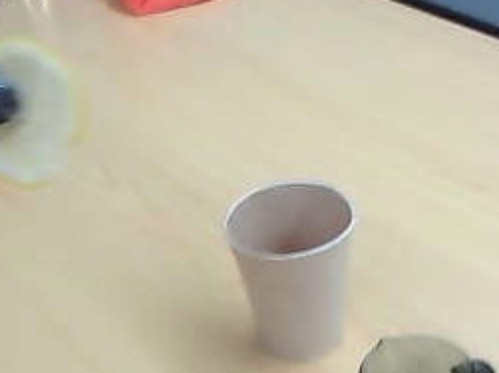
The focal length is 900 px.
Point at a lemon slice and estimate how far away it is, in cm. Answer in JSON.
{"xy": [22, 149], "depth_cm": 29.4}
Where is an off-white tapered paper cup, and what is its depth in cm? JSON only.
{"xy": [287, 233], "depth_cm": 55.8}
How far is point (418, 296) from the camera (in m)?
0.597
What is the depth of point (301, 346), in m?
0.553
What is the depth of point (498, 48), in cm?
82.9
